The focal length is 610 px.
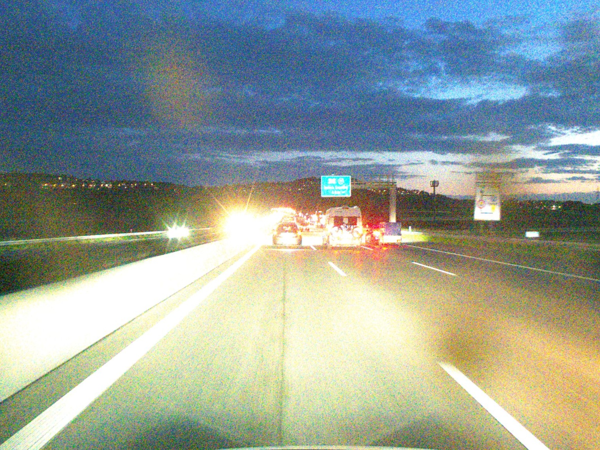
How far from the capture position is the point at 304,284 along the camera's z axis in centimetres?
1570

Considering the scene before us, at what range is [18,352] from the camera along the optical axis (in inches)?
223

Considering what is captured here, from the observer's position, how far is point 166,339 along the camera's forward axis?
26.4ft

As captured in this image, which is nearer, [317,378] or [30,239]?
[317,378]

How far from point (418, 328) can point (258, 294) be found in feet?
16.2

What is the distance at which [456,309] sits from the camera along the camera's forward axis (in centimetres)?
1126

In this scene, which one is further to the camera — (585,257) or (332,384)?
(585,257)

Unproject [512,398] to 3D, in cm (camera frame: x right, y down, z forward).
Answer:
(191, 149, 547)

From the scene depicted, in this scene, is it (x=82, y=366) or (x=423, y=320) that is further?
(x=423, y=320)

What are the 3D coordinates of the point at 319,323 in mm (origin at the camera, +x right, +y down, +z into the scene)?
(299, 1462, 9438)

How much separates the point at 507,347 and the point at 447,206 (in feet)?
128

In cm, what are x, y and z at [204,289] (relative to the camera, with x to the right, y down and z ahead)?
(-218, 142, 1392)

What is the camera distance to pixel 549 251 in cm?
3090

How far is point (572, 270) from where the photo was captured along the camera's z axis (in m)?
21.4

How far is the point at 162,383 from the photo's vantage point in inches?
231

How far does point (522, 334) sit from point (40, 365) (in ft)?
20.9

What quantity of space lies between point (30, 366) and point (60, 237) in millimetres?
61347

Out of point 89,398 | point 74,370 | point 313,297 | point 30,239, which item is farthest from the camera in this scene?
point 30,239

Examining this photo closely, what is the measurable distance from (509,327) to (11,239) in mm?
49024

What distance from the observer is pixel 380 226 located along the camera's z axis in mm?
43678

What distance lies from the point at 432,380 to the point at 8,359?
4.01 metres

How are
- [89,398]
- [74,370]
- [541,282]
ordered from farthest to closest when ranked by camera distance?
[541,282], [74,370], [89,398]

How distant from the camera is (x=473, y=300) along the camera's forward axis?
1256cm
